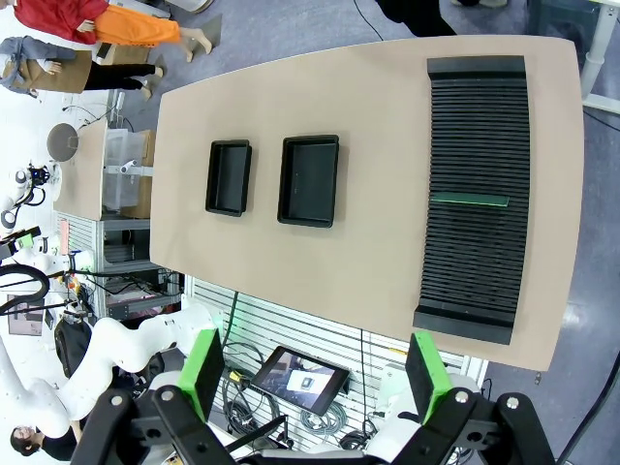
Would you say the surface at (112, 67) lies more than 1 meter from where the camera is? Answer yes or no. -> yes
